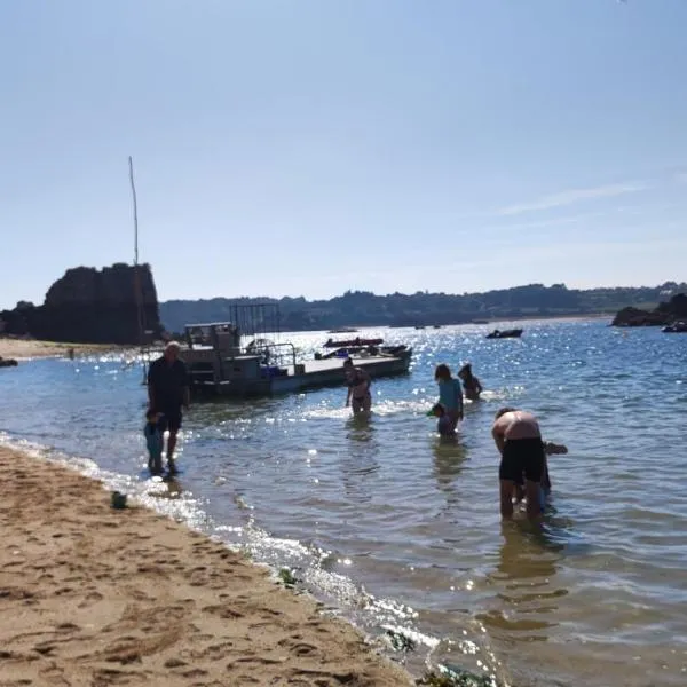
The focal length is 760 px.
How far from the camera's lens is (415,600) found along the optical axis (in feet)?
19.8

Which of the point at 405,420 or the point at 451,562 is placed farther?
the point at 405,420

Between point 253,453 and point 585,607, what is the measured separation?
9.65 meters

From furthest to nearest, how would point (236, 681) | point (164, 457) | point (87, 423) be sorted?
1. point (87, 423)
2. point (164, 457)
3. point (236, 681)

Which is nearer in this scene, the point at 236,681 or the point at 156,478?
the point at 236,681

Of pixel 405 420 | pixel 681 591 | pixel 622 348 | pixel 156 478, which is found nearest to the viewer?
pixel 681 591

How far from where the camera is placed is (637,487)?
9930 millimetres

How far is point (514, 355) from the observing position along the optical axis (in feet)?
214

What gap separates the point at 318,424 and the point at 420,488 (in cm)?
882

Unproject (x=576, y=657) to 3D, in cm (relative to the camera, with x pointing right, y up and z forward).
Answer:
(150, -202, 489)

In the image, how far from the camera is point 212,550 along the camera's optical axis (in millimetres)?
7324

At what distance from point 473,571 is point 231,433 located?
12.3 m

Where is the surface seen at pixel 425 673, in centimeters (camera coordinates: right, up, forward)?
(50, -202, 464)

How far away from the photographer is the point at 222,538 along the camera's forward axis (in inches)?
319

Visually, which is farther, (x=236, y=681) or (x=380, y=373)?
(x=380, y=373)

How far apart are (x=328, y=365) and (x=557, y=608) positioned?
2893 cm

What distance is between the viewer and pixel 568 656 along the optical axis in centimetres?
491

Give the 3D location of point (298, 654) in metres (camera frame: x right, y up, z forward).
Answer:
(-0.28, -1.95, 4.78)

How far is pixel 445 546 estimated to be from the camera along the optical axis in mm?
7512

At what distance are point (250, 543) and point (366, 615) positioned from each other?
250 cm

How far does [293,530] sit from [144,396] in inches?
1025

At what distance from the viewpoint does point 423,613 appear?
226 inches

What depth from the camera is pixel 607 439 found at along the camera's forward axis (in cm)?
1464
